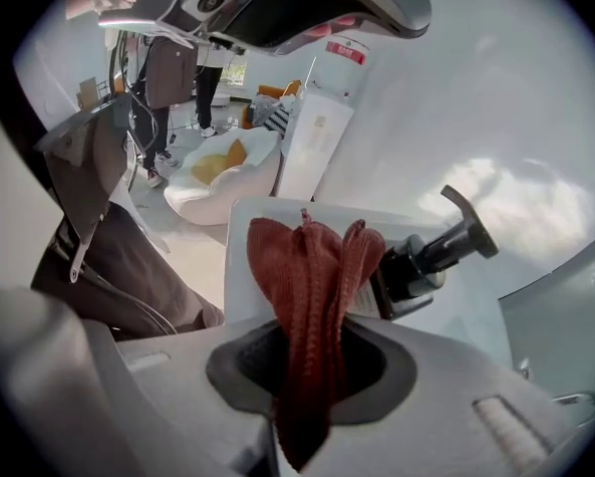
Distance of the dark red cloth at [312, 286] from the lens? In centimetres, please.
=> 8.7
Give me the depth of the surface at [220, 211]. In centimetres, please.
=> 87.2
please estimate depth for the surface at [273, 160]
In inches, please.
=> 34.7
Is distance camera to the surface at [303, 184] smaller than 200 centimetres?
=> yes
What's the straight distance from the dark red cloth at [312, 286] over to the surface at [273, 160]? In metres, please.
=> 0.961
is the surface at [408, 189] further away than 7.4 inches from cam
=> yes
